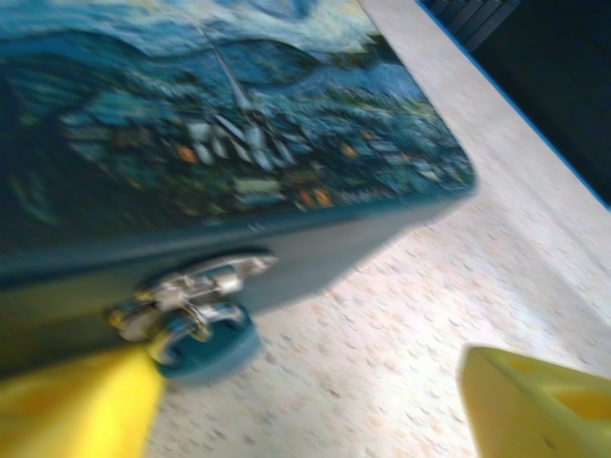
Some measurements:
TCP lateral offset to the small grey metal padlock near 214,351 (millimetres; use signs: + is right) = -24
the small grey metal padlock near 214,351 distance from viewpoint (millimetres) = 93
